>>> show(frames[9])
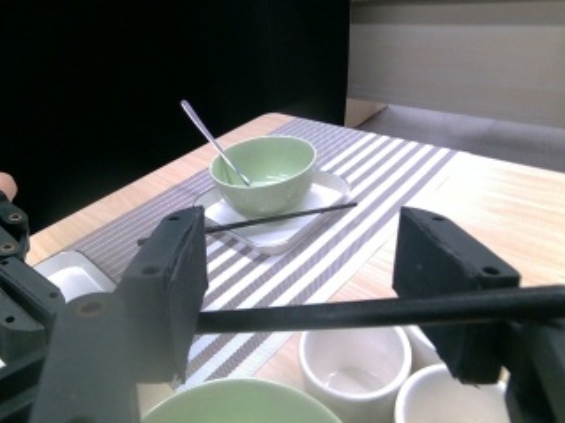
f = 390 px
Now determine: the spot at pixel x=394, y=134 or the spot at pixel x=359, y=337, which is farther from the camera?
spot at pixel x=394, y=134
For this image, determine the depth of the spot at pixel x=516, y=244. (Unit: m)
0.367
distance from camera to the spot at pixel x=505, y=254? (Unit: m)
0.357
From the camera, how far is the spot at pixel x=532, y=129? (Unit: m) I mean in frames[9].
1.788
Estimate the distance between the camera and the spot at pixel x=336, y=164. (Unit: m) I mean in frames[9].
0.536
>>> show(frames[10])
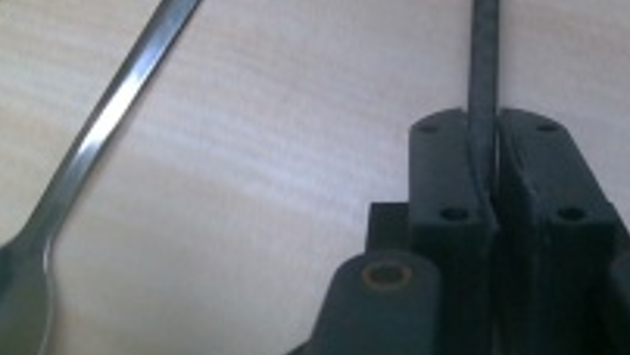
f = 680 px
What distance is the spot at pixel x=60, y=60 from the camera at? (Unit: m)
0.139
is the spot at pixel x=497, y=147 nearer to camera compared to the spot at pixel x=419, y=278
no
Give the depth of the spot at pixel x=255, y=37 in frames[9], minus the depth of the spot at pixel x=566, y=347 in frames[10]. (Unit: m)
1.022
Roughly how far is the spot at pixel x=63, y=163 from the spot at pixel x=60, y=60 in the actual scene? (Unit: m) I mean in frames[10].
0.022
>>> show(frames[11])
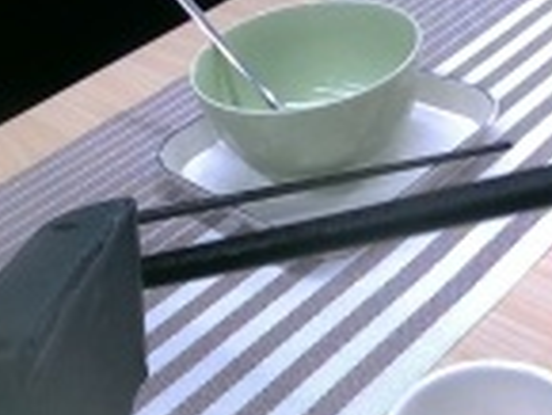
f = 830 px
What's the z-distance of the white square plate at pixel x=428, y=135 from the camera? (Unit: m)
0.458
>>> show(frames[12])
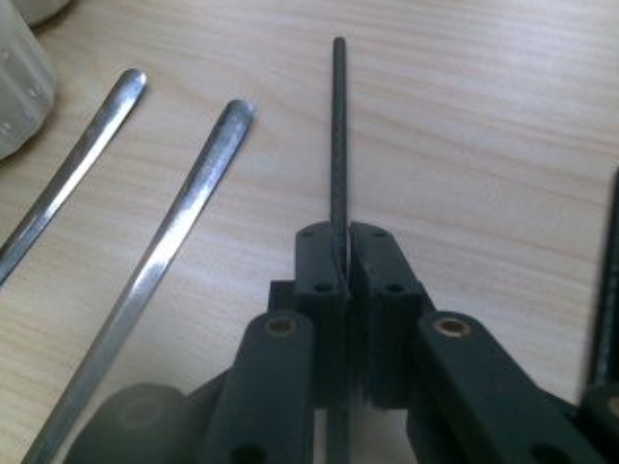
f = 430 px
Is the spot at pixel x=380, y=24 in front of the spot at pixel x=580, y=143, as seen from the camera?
no
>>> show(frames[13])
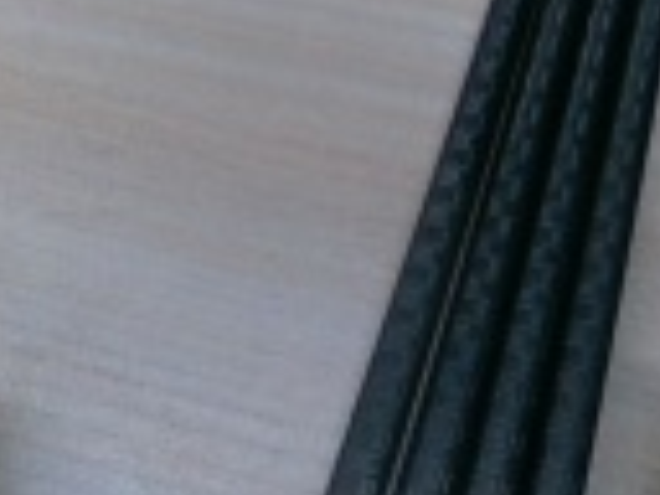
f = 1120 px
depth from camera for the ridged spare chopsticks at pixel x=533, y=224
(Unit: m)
0.119
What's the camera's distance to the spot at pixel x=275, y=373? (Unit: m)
0.110
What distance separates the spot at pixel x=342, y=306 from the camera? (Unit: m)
0.114
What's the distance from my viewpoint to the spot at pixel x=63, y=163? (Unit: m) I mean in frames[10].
0.130
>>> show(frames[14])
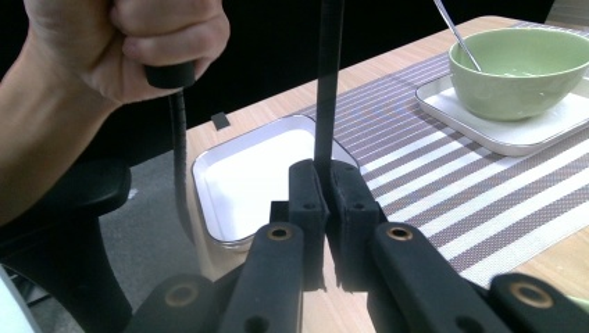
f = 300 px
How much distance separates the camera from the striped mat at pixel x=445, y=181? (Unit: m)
0.279
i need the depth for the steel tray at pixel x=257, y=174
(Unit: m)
0.337
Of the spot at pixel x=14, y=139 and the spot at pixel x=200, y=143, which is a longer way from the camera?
spot at pixel x=200, y=143
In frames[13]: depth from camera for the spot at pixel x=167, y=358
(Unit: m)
0.110
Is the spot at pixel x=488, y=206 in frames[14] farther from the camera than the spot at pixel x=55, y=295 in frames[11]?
yes
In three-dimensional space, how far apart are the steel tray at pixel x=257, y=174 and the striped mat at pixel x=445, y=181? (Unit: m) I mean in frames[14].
0.190
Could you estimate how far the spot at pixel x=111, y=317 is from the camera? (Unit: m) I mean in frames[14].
0.397
